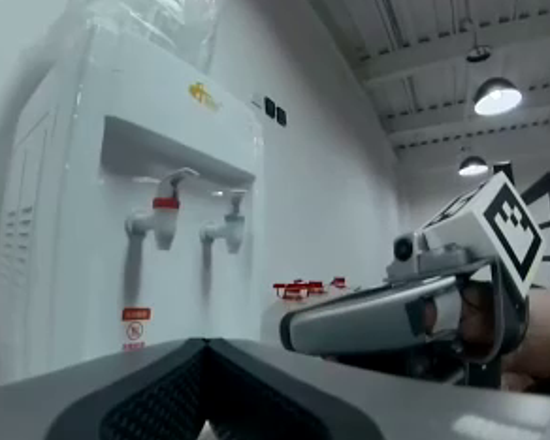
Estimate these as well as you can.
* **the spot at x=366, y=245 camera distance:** 3.04 metres
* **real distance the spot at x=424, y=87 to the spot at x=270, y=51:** 3.66 metres
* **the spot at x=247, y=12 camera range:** 1.33 metres
